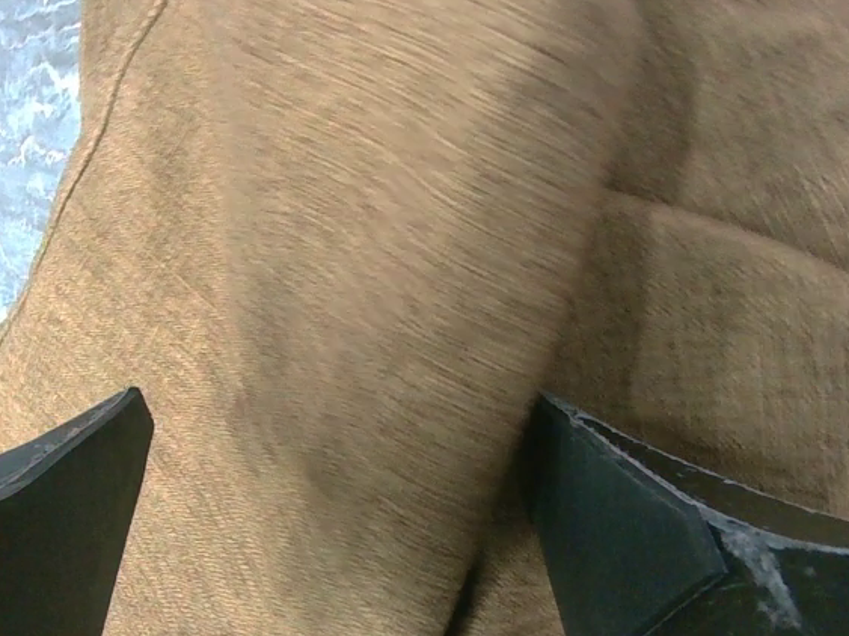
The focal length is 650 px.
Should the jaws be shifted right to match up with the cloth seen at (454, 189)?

yes

